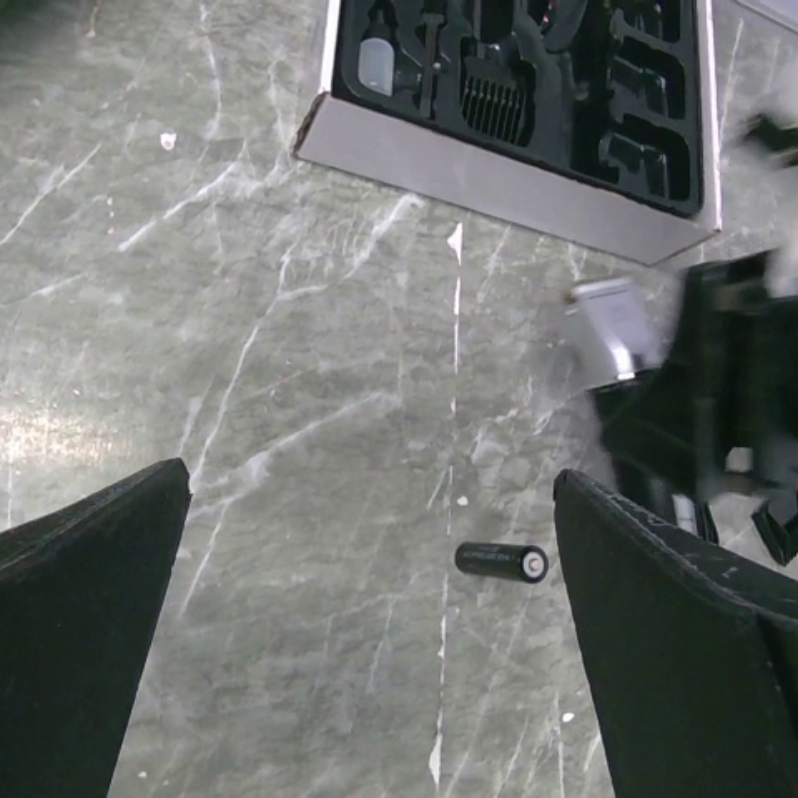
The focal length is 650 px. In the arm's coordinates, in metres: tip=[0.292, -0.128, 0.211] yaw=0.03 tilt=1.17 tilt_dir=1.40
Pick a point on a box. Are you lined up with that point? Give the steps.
Box: pixel (561, 125)
Going straight down, the gripper lands at: (219, 523)
Error right in the image ~ 0.182 m
Error up in the image ~ 0.249 m
Image right, in the arm's axes = (cos(yaw), sin(yaw)) = (cos(0.03), sin(0.03)) = (1.000, 0.030)
Image up, in the arm's axes = (-sin(yaw), cos(yaw)) = (-0.030, 1.000)
Move = error right * image right + error up * image up = 0.182 * (1.000, 0.030) + 0.249 * (-0.030, 1.000) = (0.175, 0.254) m
Target = tip + move = (0.292, -0.128) + (0.175, 0.254) = (0.467, 0.126) m
Length of the move = sqrt(0.175**2 + 0.254**2) = 0.308 m
Lined up (within 0.02 m)? 0.308 >= 0.02, so no
